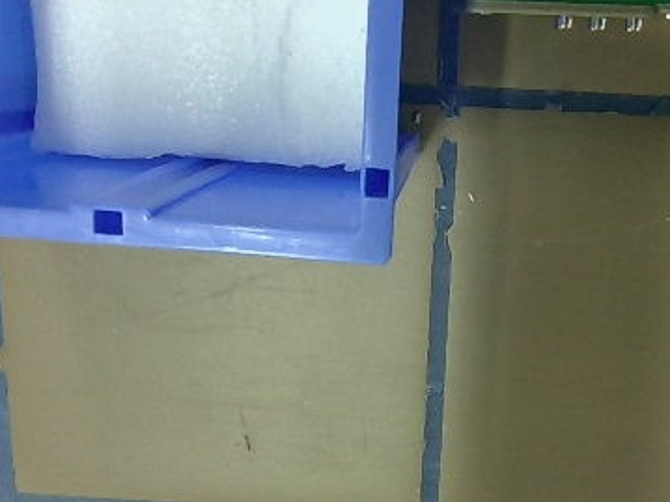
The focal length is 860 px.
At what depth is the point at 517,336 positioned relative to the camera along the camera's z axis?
1.472ft

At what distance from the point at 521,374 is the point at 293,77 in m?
0.19

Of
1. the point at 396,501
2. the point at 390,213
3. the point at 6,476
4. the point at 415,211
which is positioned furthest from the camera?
the point at 6,476

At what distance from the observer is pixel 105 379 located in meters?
0.49

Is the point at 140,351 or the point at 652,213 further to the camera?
the point at 140,351

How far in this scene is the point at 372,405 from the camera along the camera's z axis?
47.0cm

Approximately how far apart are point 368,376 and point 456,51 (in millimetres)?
176

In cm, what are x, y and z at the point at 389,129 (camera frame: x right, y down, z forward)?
(1.9, -4.2, 30.2)

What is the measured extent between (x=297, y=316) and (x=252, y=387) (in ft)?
0.16

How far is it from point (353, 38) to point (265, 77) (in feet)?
0.14

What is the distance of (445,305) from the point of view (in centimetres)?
45.1

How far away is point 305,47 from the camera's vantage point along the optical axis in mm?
400

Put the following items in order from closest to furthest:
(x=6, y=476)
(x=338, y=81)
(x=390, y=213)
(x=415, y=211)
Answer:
(x=390, y=213) → (x=338, y=81) → (x=415, y=211) → (x=6, y=476)

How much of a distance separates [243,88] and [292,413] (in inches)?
7.04

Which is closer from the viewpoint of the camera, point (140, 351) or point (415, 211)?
point (415, 211)

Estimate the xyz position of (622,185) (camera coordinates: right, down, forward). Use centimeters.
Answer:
(14.5, -3.3, 42.3)

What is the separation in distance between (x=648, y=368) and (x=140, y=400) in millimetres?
277

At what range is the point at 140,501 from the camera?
50.4cm

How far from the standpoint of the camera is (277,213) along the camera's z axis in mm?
333

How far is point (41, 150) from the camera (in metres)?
0.43

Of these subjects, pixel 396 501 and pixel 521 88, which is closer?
pixel 521 88

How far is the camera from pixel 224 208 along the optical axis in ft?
1.11

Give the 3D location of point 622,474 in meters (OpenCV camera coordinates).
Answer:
(0.158, 0.124, 0.457)
